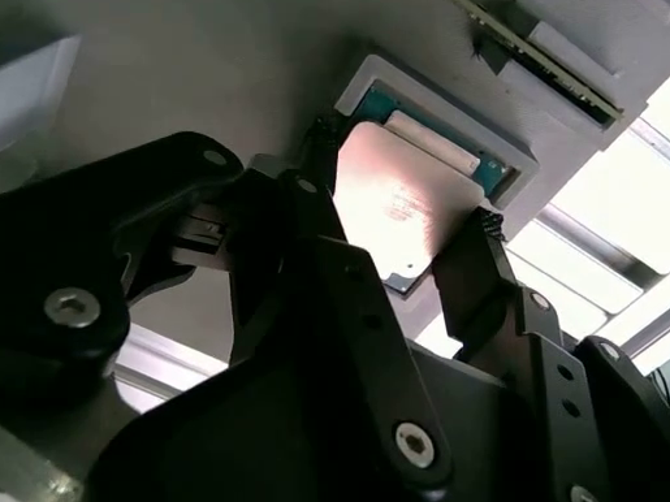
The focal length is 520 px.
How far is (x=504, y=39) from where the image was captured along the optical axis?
12.0cm

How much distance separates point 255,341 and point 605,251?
0.461ft

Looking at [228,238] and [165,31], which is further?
[165,31]

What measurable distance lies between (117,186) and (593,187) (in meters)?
0.143

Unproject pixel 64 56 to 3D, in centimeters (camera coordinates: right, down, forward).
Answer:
(-7.4, -5.3, 14.0)

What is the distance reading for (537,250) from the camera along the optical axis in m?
0.180

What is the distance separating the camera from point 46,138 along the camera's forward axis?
0.158 metres

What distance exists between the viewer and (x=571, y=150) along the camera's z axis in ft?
0.488

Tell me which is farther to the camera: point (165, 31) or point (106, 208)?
point (165, 31)

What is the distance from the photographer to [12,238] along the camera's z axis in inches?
2.79

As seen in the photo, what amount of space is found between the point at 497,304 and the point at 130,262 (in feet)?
0.269

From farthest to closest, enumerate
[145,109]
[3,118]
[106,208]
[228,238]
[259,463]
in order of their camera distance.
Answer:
[145,109] → [3,118] → [228,238] → [106,208] → [259,463]

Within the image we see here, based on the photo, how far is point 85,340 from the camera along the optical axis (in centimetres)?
6.3

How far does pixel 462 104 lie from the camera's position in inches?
5.51

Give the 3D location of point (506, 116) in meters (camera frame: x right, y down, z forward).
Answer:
(0.049, -0.038, 0.144)

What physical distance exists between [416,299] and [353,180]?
0.162 feet

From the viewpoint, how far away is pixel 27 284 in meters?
0.066

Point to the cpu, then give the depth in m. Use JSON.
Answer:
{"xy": [392, 198], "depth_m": 0.143}
